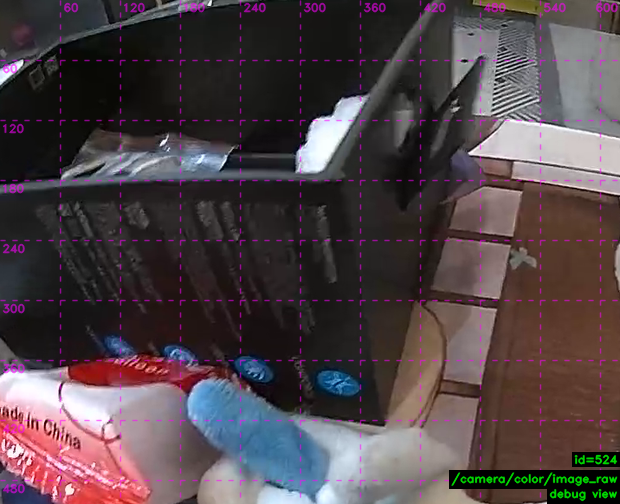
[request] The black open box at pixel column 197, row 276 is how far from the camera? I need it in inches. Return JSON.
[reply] {"answer_in": 4.2}
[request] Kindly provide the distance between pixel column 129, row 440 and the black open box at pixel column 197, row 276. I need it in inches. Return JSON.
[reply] {"answer_in": 1.4}
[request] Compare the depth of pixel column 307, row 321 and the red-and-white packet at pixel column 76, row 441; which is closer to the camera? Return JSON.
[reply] {"answer": "red-and-white packet at pixel column 76, row 441"}
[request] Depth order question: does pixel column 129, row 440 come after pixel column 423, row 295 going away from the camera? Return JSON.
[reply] {"answer": false}
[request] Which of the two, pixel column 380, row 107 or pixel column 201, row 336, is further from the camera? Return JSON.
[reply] {"answer": "pixel column 201, row 336"}
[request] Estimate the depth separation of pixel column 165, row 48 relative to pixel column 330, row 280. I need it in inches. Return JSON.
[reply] {"answer_in": 4.3}
